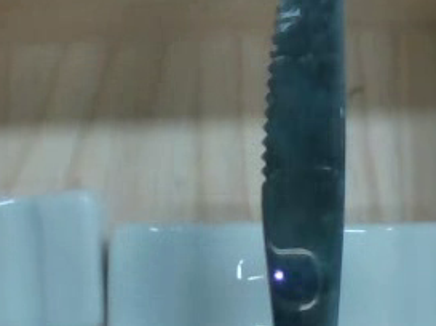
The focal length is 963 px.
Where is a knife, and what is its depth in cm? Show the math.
Location: (307, 175)
Edges: (264, 154), (343, 156)
Apparent size = sqrt((343 - 264)**2 + (156 - 154)**2) = 79 px
Real size ~ 1.4 cm
Distance from the camera = focal length * real size / apparent size = 963 * 1.4 / 79 = 17.1 cm
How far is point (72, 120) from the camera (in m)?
0.322
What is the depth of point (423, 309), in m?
0.280
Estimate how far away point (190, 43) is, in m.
0.323
